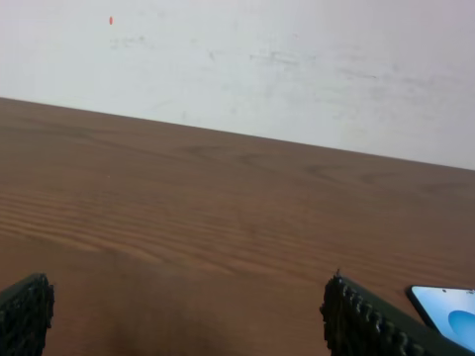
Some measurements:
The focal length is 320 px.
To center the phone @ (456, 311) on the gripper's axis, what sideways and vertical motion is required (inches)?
Shift 10.0 in right and 6.9 in down.
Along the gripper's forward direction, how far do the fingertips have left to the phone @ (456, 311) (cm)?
That'd be 14.6 cm.
